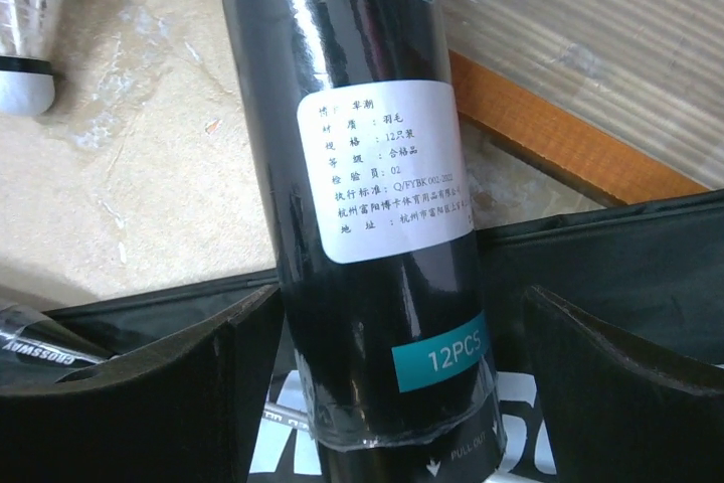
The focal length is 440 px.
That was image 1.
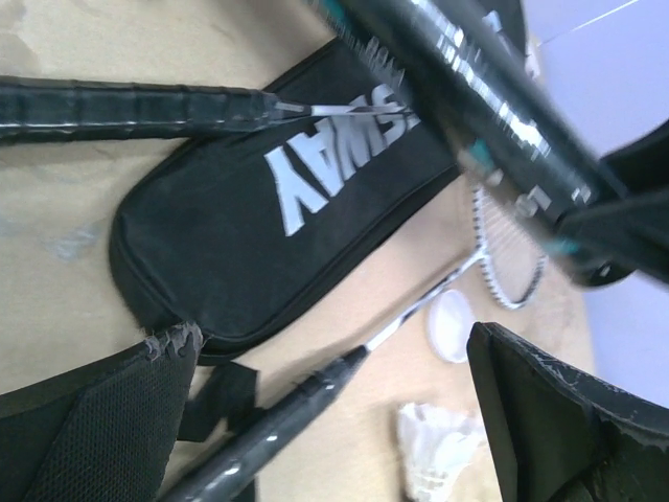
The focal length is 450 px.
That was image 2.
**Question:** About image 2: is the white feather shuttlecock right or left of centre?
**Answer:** Right.

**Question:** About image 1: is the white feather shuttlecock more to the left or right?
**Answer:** Left.

